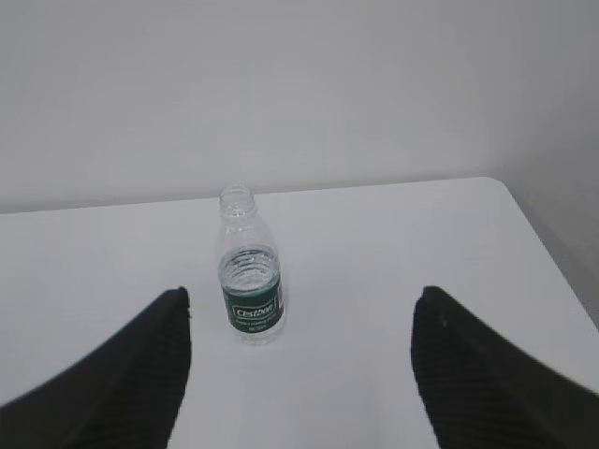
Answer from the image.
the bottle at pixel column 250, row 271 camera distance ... 16.7 in
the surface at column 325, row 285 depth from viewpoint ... 21.1 in
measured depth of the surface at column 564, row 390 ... 2.8 in
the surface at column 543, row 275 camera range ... 20.8 in
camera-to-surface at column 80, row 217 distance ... 25.9 in
